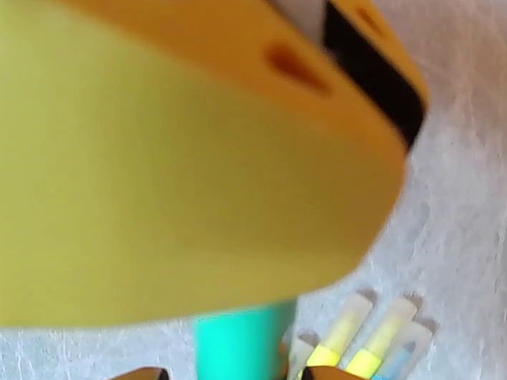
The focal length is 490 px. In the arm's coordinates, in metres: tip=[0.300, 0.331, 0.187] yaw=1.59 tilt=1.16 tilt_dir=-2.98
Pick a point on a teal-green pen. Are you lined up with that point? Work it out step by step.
Teal-green pen: pixel (241, 348)
Where the gripper would land if lowered straight down: (234, 375)
Gap right in the picture ~ 0.010 m
Gap up in the picture ~ -0.001 m
Picture right, in the arm's axes = (cos(yaw), sin(yaw)) = (cos(1.59), sin(1.59)) = (-0.019, 1.000)
Picture up, in the arm's axes = (-sin(yaw), cos(yaw)) = (-1.000, -0.019)
Move = gap right * picture right + gap up * picture up = 0.010 * (-0.019, 1.000) + (-0.001) * (-1.000, -0.019) = (0.001, 0.010) m
Target = tip + move = (0.300, 0.331) + (0.001, 0.010) = (0.301, 0.341) m
Distance to move = sqrt(0.001**2 + 0.010**2) = 0.010 m
Lined up (within 0.02 m)? 0.010 < 0.02, so yes
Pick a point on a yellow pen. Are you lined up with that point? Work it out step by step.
Yellow pen: pixel (359, 307)
Where the gripper would land if lowered straight down: (234, 375)
Gap right in the picture ~ 0.019 m
Gap up in the picture ~ 0.062 m
Picture right, in the arm's axes = (cos(yaw), sin(yaw)) = (cos(1.59), sin(1.59)) = (-0.019, 1.000)
Picture up, in the arm's axes = (-sin(yaw), cos(yaw)) = (-1.000, -0.019)
Move = gap right * picture right + gap up * picture up = 0.019 * (-0.019, 1.000) + 0.062 * (-1.000, -0.019) = (-0.062, 0.018) m
Target = tip + move = (0.300, 0.331) + (-0.062, 0.018) = (0.238, 0.349) m
Distance to move = sqrt((-0.062)**2 + 0.018**2) = 0.065 m
Lined up (within 0.02 m)? 0.065 >= 0.02, so no
